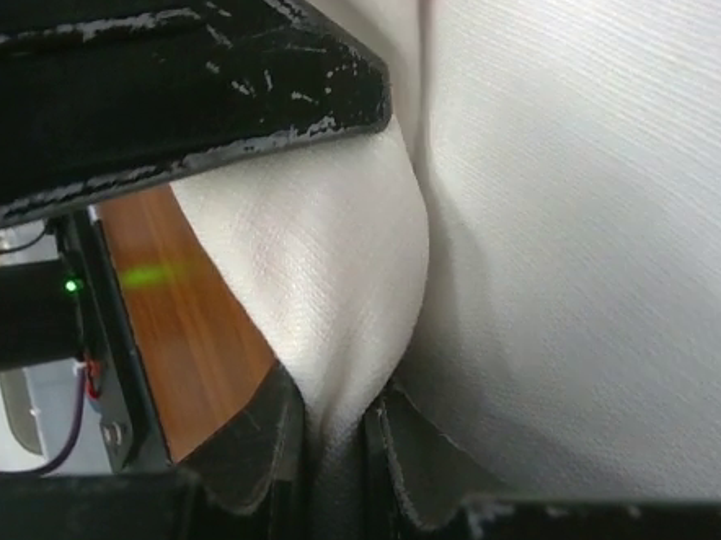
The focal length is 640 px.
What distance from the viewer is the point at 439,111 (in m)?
0.122

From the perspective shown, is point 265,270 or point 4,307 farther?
point 4,307

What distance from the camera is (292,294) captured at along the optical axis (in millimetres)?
116

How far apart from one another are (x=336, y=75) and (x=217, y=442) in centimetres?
6.2

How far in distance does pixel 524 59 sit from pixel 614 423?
0.194 feet

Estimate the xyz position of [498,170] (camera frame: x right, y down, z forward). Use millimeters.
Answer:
(24, -17, 112)

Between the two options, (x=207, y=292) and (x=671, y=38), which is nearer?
(x=671, y=38)

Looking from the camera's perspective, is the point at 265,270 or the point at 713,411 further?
the point at 265,270

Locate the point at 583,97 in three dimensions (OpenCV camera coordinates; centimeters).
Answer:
(3.3, -2.6, 9.6)

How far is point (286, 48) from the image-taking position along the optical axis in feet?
0.342

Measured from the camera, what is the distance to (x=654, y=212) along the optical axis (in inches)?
3.52

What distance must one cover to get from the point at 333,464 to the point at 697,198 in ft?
0.231

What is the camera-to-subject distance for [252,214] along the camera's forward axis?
0.118m

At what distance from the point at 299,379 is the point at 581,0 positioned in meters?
0.076

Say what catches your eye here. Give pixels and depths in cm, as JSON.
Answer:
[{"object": "napkin", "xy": [625, 211], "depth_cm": 9.3}]

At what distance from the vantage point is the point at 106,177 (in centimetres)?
9.5

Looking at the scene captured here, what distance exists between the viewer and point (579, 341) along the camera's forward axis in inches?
4.05

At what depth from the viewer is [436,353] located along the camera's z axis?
0.133 meters
